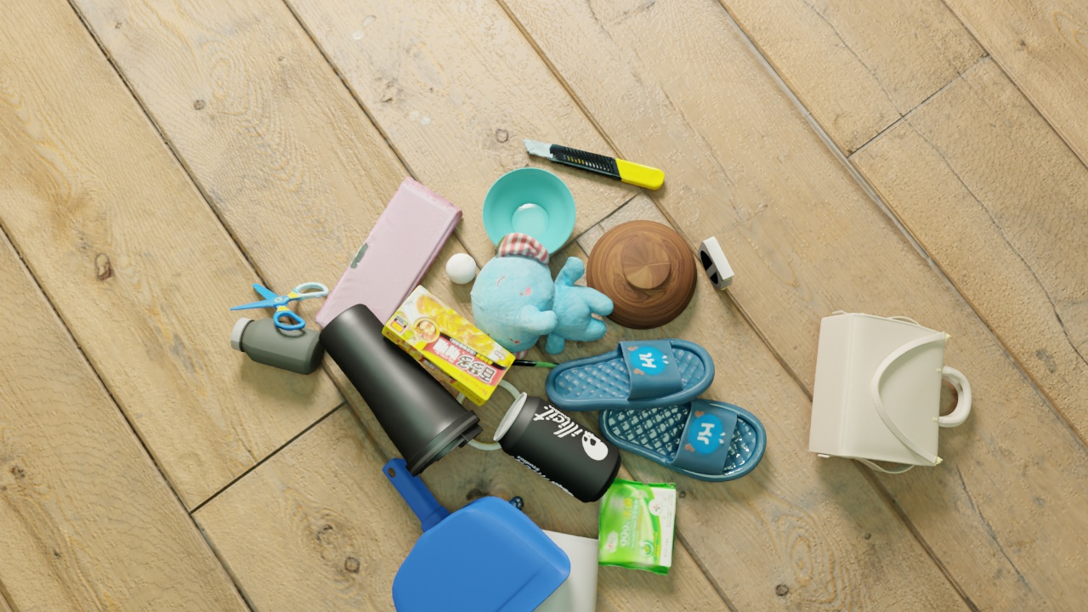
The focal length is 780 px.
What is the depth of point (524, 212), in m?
1.01
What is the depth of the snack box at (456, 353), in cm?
95.6
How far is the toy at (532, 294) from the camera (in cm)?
98.2
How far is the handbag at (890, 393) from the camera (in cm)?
97.8
